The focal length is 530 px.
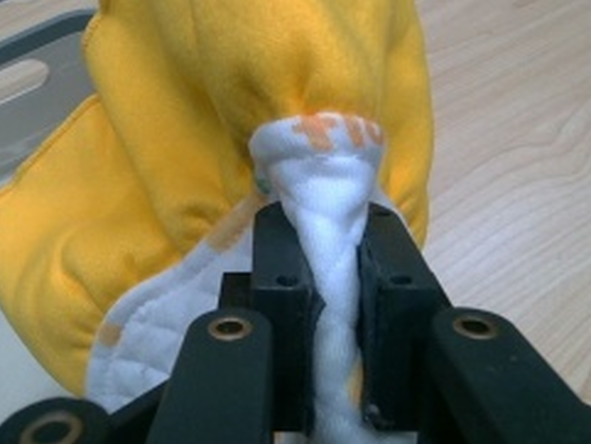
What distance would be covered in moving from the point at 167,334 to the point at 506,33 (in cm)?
36.9

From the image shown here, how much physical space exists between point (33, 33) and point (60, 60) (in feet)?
0.069

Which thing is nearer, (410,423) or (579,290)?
(410,423)

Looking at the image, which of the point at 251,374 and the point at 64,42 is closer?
the point at 251,374

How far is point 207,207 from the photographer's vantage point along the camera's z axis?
0.407 feet

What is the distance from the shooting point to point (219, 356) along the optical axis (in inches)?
2.64

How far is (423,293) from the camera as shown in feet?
0.255

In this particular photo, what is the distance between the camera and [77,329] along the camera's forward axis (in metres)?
0.146

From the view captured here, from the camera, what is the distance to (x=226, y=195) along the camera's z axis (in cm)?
12.2

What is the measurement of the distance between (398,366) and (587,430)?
2.9 cm

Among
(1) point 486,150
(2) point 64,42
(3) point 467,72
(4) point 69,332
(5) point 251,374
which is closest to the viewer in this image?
(5) point 251,374

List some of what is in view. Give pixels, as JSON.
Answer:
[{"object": "yellow cloth", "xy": [263, 55]}]

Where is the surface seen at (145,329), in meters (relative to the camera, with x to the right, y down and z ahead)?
(-0.036, 0.026, 0.127)

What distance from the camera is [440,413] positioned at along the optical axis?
0.238 ft

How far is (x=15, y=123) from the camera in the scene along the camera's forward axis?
1.038 feet

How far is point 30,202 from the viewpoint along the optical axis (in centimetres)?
17.1

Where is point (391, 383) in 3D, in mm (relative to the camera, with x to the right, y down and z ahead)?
(14, 24, 81)

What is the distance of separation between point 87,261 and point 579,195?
0.981ft
